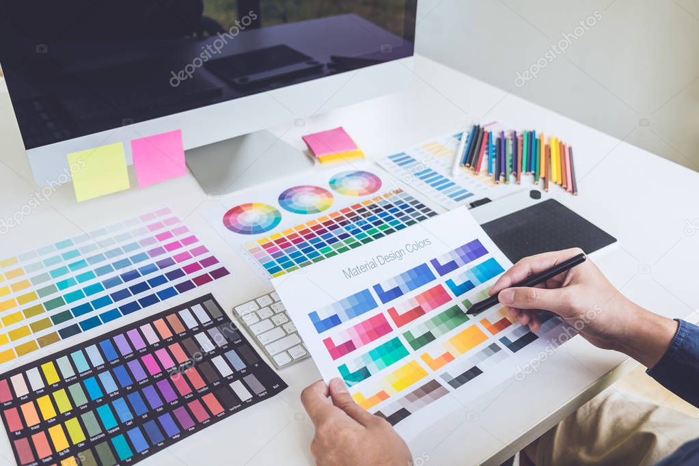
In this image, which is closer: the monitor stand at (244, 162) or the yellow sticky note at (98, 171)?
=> the yellow sticky note
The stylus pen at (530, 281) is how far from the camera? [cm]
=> 99.1 centimetres
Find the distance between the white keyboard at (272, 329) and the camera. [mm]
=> 979 millimetres
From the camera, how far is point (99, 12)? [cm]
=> 98.4 centimetres
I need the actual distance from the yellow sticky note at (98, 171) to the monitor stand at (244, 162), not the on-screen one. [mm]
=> 255 millimetres
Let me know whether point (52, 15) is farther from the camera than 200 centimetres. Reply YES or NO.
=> NO
